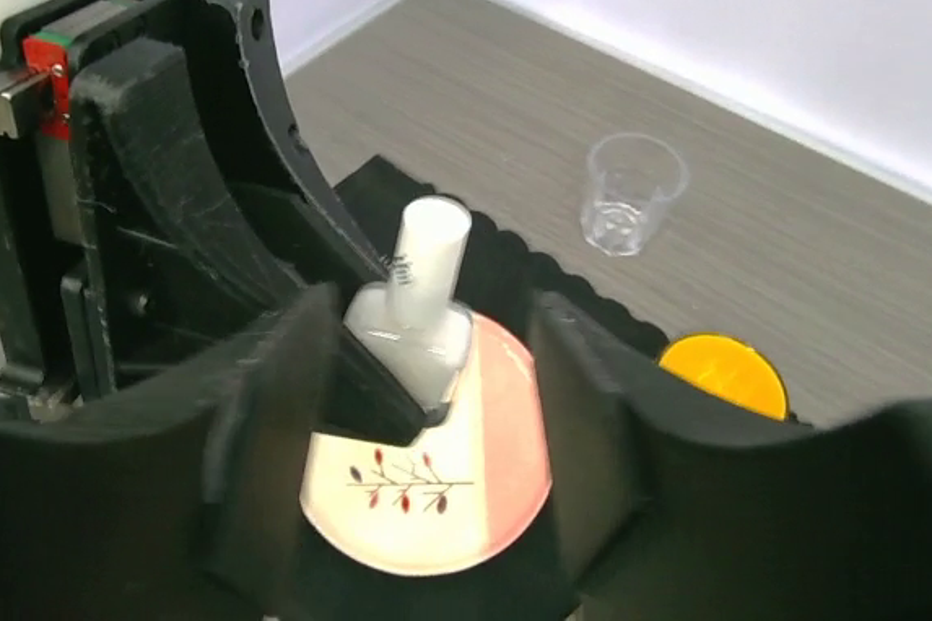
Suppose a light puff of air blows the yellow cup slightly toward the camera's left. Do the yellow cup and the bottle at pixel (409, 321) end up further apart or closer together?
Closer together.
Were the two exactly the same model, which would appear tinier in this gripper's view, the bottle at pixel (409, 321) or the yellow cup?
The yellow cup.
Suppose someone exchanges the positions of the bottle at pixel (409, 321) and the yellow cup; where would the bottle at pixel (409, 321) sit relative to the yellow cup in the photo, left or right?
Right.
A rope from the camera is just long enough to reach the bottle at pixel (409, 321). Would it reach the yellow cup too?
No.
